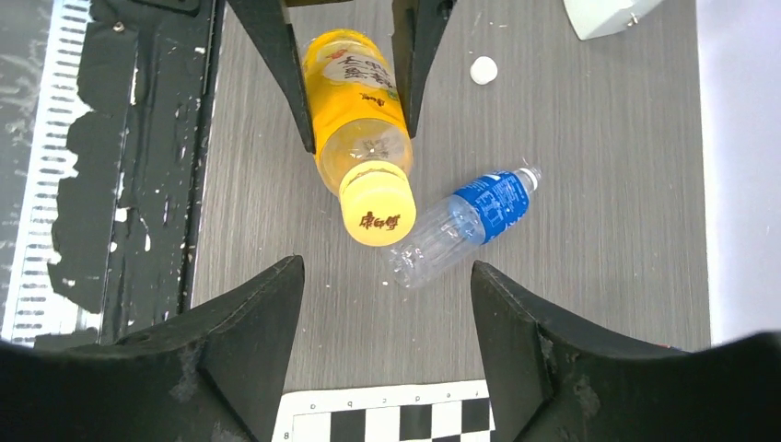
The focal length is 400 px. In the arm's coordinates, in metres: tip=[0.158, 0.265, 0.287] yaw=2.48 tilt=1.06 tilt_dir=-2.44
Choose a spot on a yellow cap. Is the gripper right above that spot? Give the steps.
Yellow cap: pixel (378, 215)
Going straight down, the gripper lands at: (298, 273)
Offset right in the picture: about -0.001 m
Offset up in the picture: about 0.021 m
Picture right, in the arm's axes = (cos(yaw), sin(yaw)) = (cos(2.48), sin(2.48)) = (-0.789, 0.614)
Picture up, in the arm's axes = (-sin(yaw), cos(yaw)) = (-0.614, -0.789)
Move = offset right * picture right + offset up * picture up = -0.001 * (-0.789, 0.614) + 0.021 * (-0.614, -0.789) = (-0.012, -0.017) m
New position = tip + move = (0.158, 0.265) + (-0.012, -0.017) = (0.146, 0.248) m
Length of the move = sqrt((-0.012)^2 + (-0.017)^2) = 0.021 m
Lined up (within 0.02 m)? 0.021 >= 0.02, so no
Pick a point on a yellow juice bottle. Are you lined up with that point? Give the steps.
Yellow juice bottle: pixel (355, 102)
Going straight down, the gripper lands at: (298, 273)
Offset right in the picture: about -0.002 m
Offset up in the picture: about 0.084 m
Picture right, in the arm's axes = (cos(yaw), sin(yaw)) = (cos(2.48), sin(2.48)) = (-0.789, 0.614)
Picture up, in the arm's axes = (-sin(yaw), cos(yaw)) = (-0.614, -0.789)
Move = offset right * picture right + offset up * picture up = -0.002 * (-0.789, 0.614) + 0.084 * (-0.614, -0.789) = (-0.050, -0.068) m
New position = tip + move = (0.158, 0.265) + (-0.050, -0.068) = (0.108, 0.197) m
Length of the move = sqrt((-0.050)^2 + (-0.068)^2) = 0.084 m
Lined up (within 0.02 m)? 0.084 >= 0.02, so no
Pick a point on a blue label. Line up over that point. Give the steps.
Blue label: pixel (498, 203)
Going straight down, the gripper lands at: (298, 273)
Offset right in the picture: about 0.197 m
Offset up in the picture: about 0.075 m
Picture right, in the arm's axes = (cos(yaw), sin(yaw)) = (cos(2.48), sin(2.48)) = (-0.789, 0.614)
Picture up, in the arm's axes = (-sin(yaw), cos(yaw)) = (-0.614, -0.789)
Move = offset right * picture right + offset up * picture up = 0.197 * (-0.789, 0.614) + 0.075 * (-0.614, -0.789) = (-0.201, 0.062) m
New position = tip + move = (0.158, 0.265) + (-0.201, 0.062) = (-0.043, 0.327) m
Length of the move = sqrt((-0.201)^2 + 0.062^2) = 0.210 m
Lined up before the move (within 0.02 m)? 0.210 >= 0.02, so no
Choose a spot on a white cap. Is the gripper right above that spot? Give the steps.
White cap: pixel (483, 69)
Going straight down, the gripper lands at: (298, 273)
Offset right in the picture: about 0.212 m
Offset up in the picture: about 0.251 m
Picture right, in the arm's axes = (cos(yaw), sin(yaw)) = (cos(2.48), sin(2.48)) = (-0.789, 0.614)
Picture up, in the arm's axes = (-sin(yaw), cos(yaw)) = (-0.614, -0.789)
Move = offset right * picture right + offset up * picture up = 0.212 * (-0.789, 0.614) + 0.251 * (-0.614, -0.789) = (-0.321, -0.068) m
New position = tip + move = (0.158, 0.265) + (-0.321, -0.068) = (-0.163, 0.197) m
Length of the move = sqrt((-0.321)^2 + (-0.068)^2) = 0.328 m
Lined up (within 0.02 m)? 0.328 >= 0.02, so no
